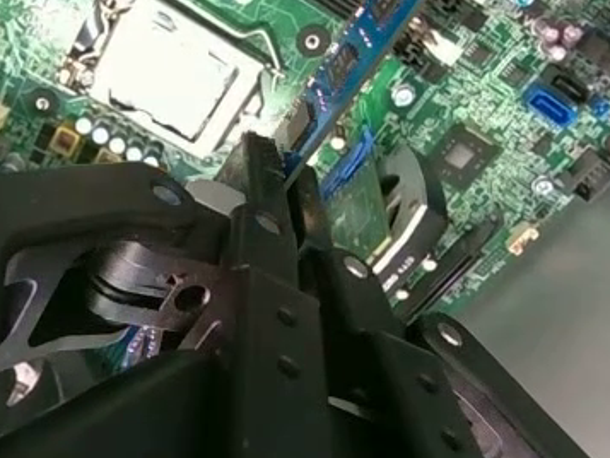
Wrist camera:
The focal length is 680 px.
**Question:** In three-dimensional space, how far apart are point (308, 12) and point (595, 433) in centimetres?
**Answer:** approx. 16.5 centimetres

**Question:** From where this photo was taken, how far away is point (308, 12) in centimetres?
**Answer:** approx. 23.8 centimetres

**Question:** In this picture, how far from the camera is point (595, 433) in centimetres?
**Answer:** approx. 21.8 centimetres

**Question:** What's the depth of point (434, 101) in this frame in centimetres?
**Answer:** approx. 25.5 centimetres

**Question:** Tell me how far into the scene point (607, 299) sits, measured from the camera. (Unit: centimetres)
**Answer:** approx. 24.1 centimetres

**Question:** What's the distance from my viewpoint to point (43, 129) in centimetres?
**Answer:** approx. 25.9 centimetres

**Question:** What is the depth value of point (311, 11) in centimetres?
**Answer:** approx. 23.8 centimetres

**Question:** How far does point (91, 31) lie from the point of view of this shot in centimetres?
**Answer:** approx. 23.6 centimetres

